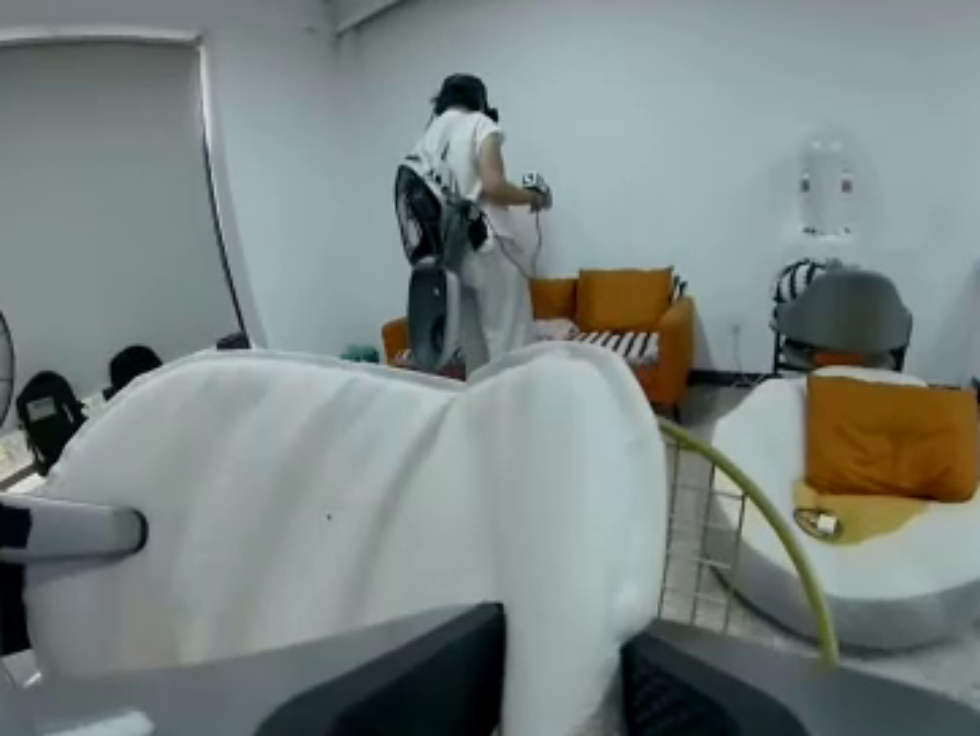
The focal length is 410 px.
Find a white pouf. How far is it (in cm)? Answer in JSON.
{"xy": [905, 591], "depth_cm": 68.5}
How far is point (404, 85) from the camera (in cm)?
228.7
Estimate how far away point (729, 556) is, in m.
0.95
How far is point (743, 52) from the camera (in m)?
1.53
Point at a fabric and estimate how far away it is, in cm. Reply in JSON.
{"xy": [618, 301], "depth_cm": 215.4}
